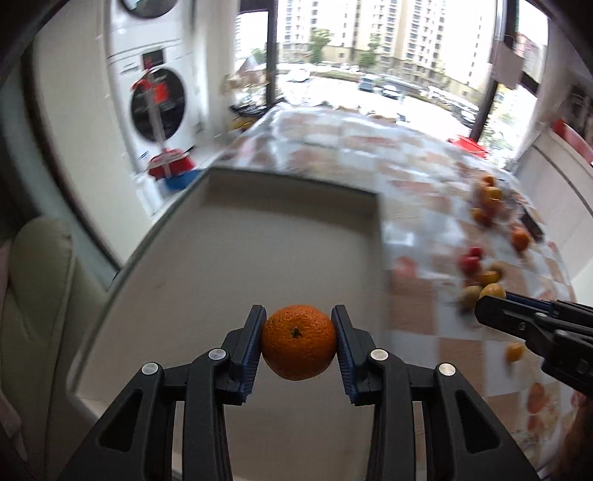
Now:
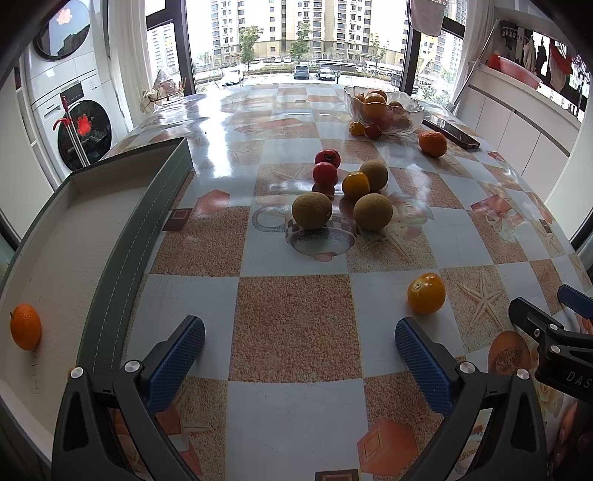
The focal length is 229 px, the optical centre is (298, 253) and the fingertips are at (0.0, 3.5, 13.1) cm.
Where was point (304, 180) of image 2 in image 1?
[456, 264]
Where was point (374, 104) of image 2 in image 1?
[495, 201]
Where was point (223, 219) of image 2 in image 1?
[417, 288]
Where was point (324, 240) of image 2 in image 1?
[471, 317]
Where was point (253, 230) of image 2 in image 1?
[438, 302]
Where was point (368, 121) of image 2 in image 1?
[484, 209]
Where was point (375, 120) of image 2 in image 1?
[489, 210]
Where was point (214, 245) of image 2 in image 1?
[417, 309]
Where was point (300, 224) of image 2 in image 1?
[465, 305]
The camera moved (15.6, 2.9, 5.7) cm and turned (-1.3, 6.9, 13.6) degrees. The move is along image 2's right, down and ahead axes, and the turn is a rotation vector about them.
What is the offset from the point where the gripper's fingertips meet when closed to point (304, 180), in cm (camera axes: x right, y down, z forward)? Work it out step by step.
Same point in image 1: (456, 264)
Lens distortion: too large to triangulate
Depth by eye ≈ 19.5 cm
Right of the camera ≈ 0.5 cm
Down from the camera ≈ -6.5 cm
Offset = (right, down, depth) - fingertips = (0.5, -6.5, 19.5) - (0.0, 3.5, 13.1) = (0.5, -10.0, 6.4) cm
Between the fingers? no
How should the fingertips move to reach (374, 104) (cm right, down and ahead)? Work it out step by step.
Same point in image 1: (495, 201)
Lens distortion: too large to triangulate
Depth by eye ≈ 23.3 cm
Right of the camera ≈ 9.5 cm
Down from the camera ≈ -18.7 cm
Offset = (right, down, depth) - fingertips = (9.5, -18.7, 23.3) - (0.0, 3.5, 13.1) = (9.5, -22.2, 10.2) cm
Between the fingers? no
